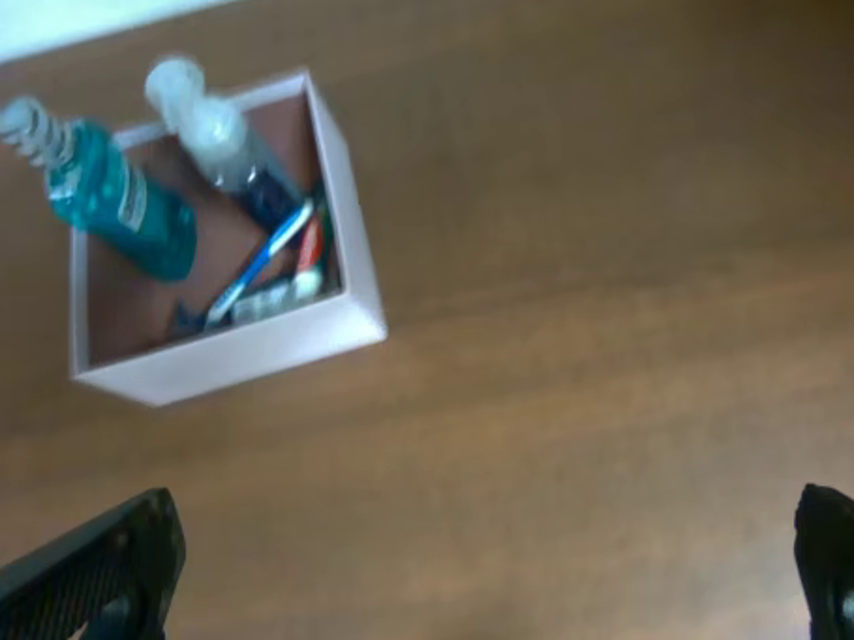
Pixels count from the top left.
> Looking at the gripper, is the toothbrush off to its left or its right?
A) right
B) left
B
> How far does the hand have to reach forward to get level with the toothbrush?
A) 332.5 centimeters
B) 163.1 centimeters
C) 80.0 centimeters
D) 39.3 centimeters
D
